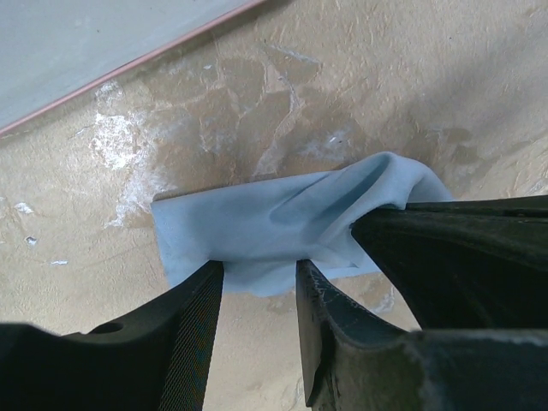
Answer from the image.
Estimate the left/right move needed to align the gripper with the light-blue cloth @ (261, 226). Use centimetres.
right: 0.1 centimetres
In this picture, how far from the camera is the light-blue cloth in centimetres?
14.2 centimetres
